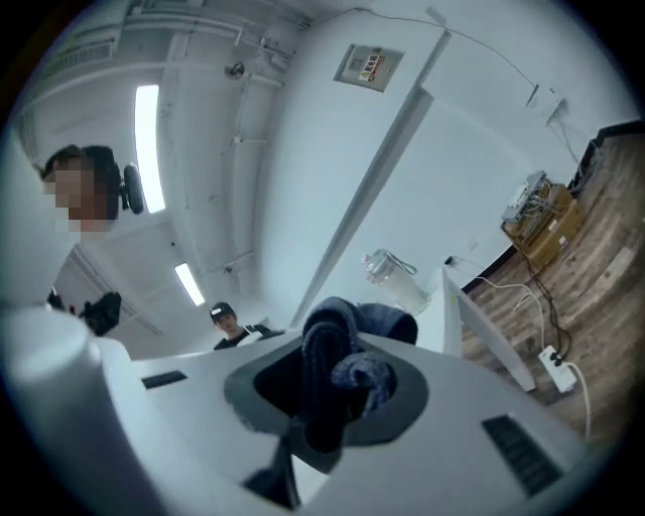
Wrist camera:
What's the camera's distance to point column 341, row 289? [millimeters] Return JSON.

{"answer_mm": 2218}

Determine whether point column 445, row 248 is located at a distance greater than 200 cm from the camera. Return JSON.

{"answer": false}

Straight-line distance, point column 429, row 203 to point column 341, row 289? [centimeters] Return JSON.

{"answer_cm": 159.6}

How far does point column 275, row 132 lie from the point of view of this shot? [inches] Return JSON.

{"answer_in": 64.5}

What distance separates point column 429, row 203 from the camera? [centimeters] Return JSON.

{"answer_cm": 115.0}

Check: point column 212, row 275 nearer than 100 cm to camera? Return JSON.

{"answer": false}

